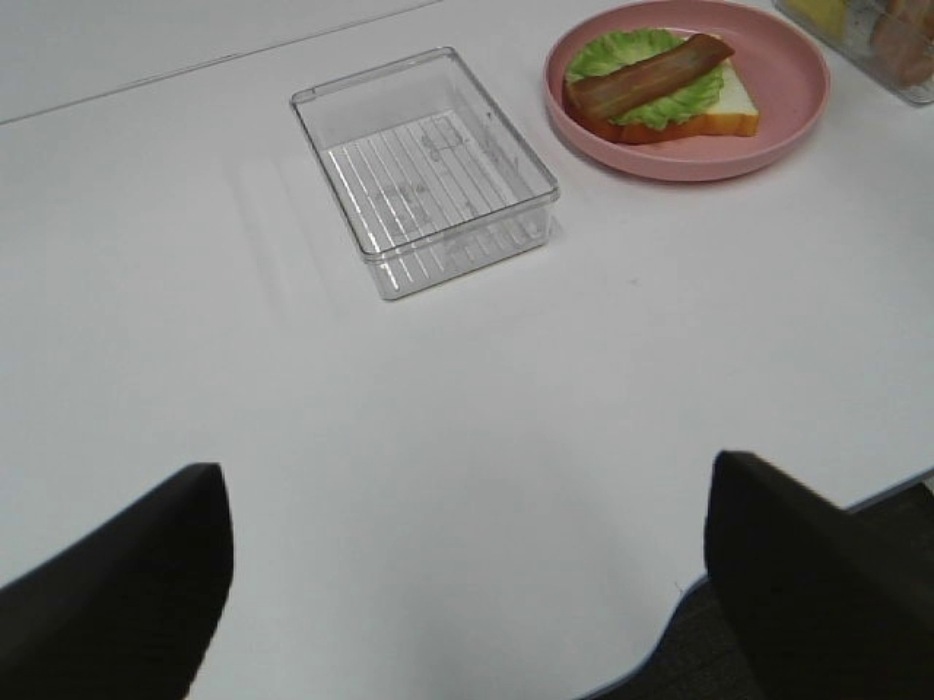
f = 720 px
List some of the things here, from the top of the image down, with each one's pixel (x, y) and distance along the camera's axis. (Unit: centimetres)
- bread slice: [902, 40], 53.3 cm
- clear plastic container: [892, 41], 54.4 cm
- green lettuce leaf: [610, 51], 57.4 cm
- pink plate: [785, 75], 56.4 cm
- bacon strip: [615, 94], 53.6 cm
- bread slice: [734, 113], 52.6 cm
- clear plastic container: [432, 184], 53.7 cm

